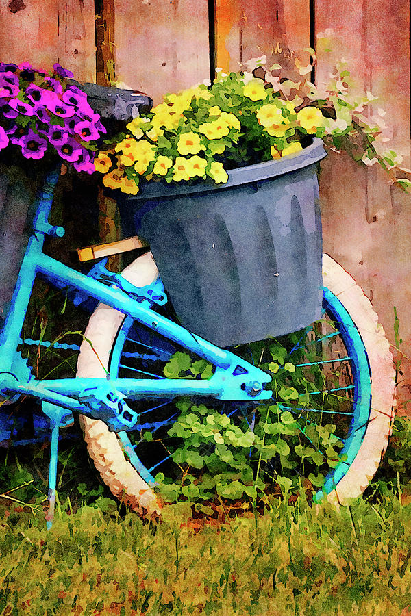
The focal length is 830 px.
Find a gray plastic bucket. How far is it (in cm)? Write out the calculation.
Location: (238, 247)
Edge pixels: (123, 231), (320, 251)
Span in the image = sqrt((320 - 123)^2 + (251 - 231)^2) = 198 px
Real span ≈ 29.7 cm
Depth = focal length * real span / span in the image = 830 * 29.7 / 198 = 124.5 cm
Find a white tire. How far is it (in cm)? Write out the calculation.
Location: (110, 441)
Edge pixels: (83, 417), (392, 376)
Span in the image = sqrt((392 - 83)^2 + (417 - 376)^2) = 312 px
Real span ≈ 48.1 cm
Depth = focal length * real span / span in the image = 830 * 48.1 / 312 = 128.0 cm
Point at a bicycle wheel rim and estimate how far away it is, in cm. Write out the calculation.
Location: (357, 387)
Edge pixels: (118, 434), (369, 389)
Span in the image = sqrt((369 - 118)^2 + (434 - 389)^2) = 255 px
Real span ≈ 41.0 cm
Depth = focal length * real span / span in the image = 830 * 41.0 / 255 = 133.5 cm
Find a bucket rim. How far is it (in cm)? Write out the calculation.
Location: (240, 174)
Edge pixels: (125, 200), (326, 153)
Span in the image = sqrt((326 - 125)^2 + (200 - 153)^2) = 206 px
Real span ≈ 30.5 cm
Depth = focal length * real span / span in the image = 830 * 30.5 / 206 = 122.9 cm
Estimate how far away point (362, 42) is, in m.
1.554
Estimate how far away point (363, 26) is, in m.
1.556
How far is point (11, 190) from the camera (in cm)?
115.6
